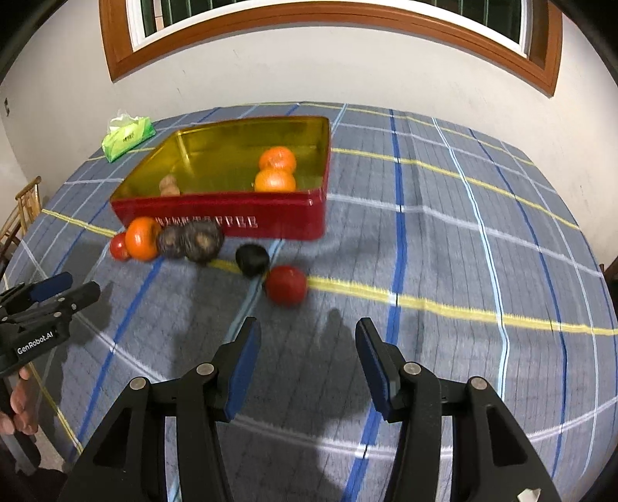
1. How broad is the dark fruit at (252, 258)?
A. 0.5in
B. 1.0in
B
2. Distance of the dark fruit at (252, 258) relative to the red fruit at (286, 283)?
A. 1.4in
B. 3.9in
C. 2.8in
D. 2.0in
A
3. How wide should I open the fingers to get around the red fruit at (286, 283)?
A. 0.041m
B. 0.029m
B
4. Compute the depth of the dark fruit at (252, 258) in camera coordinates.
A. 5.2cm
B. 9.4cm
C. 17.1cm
C
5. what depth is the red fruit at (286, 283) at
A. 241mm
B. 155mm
B
